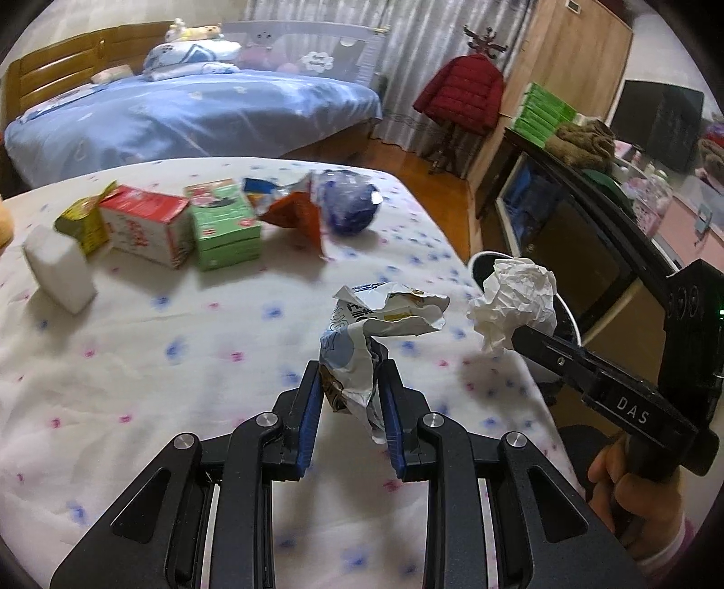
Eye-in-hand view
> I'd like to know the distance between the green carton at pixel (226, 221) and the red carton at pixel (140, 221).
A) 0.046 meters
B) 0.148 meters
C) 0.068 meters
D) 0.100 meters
C
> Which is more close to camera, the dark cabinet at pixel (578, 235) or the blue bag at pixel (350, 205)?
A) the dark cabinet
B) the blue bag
B
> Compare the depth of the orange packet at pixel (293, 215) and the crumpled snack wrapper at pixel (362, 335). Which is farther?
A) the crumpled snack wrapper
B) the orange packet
B
